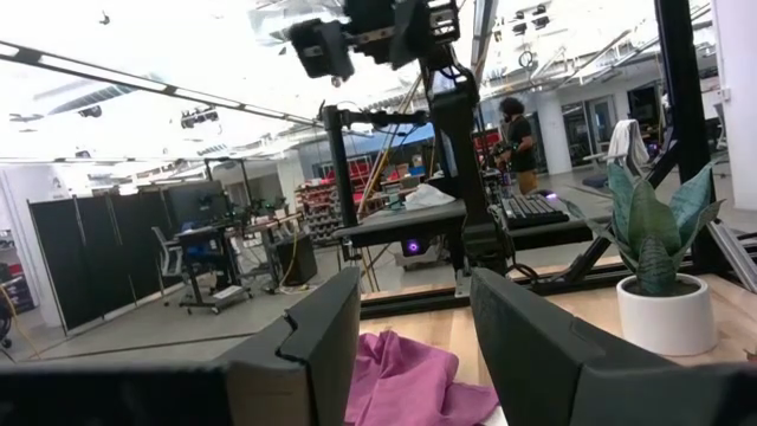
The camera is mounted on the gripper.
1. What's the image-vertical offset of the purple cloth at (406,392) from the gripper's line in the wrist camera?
0.305m down.
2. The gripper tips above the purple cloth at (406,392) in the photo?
Yes.
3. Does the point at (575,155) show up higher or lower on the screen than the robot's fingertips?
Higher.
